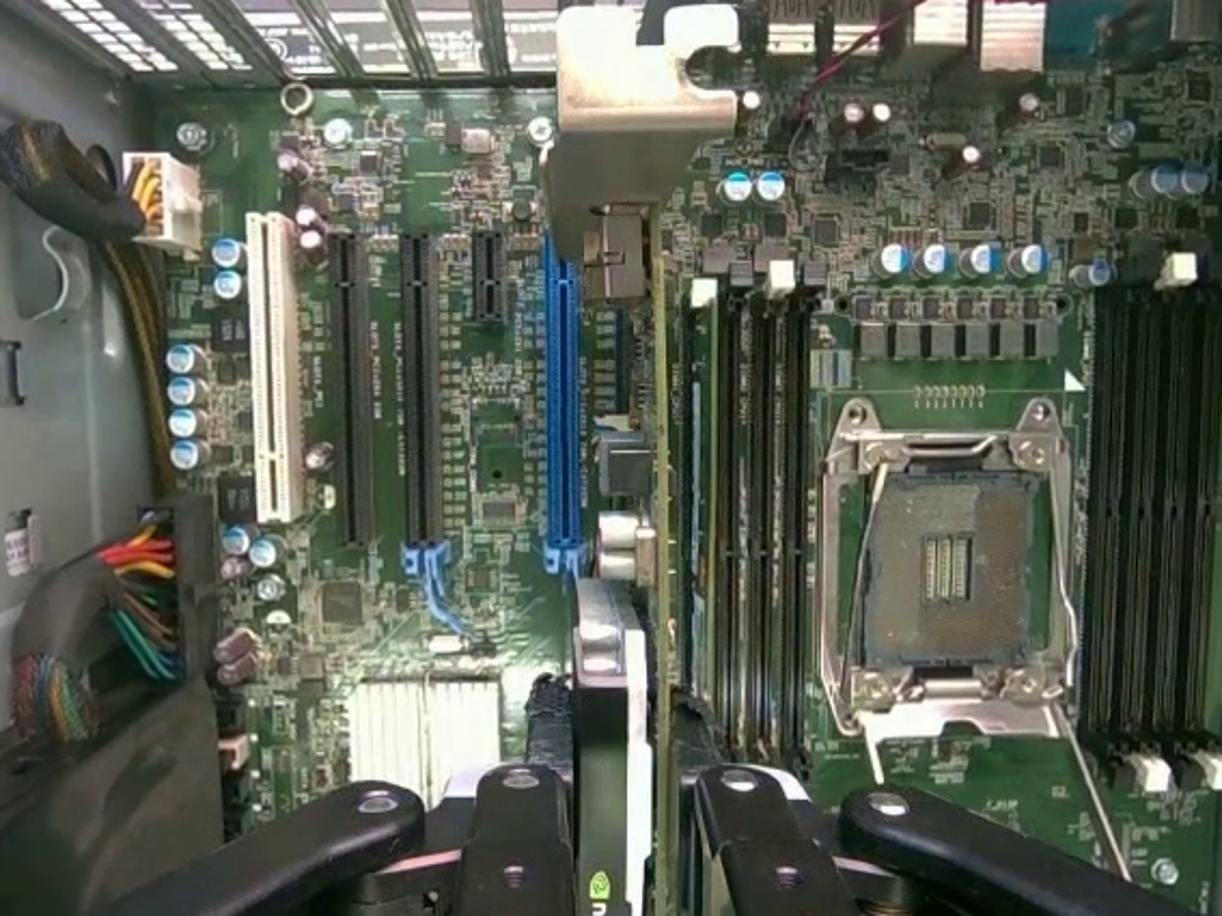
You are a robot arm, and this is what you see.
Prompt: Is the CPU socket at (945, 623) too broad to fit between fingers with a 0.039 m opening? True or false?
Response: true

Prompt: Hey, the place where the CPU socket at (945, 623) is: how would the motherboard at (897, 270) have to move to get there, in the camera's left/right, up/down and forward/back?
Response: right: 0.020 m, down: 0.104 m, forward: 0.015 m

